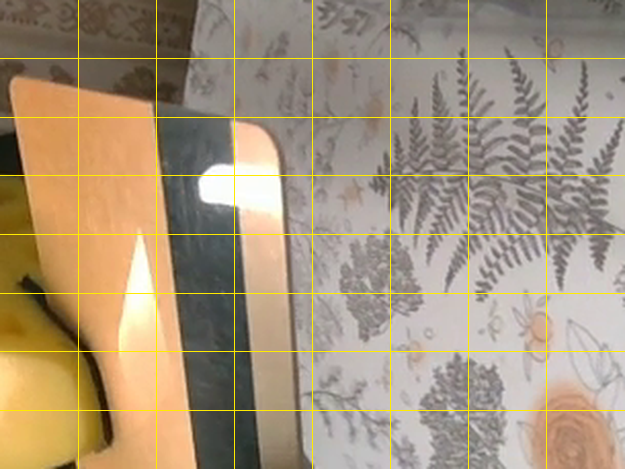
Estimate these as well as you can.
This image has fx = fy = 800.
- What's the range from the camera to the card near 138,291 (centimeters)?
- Maybe 9.4 cm.
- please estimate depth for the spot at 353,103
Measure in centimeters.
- Maybe 42.0 cm.
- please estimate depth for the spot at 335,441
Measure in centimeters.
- Around 41.8 cm.
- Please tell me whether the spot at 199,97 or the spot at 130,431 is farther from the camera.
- The spot at 199,97 lies farther out.
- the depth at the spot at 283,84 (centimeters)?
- The spot at 283,84 sits about 50.2 cm away.
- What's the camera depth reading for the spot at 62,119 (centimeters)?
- 9.4 cm.
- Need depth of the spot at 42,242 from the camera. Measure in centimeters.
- Somewhere near 11.1 cm.
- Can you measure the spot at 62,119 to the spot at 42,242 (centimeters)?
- They're about 2.3 cm apart.
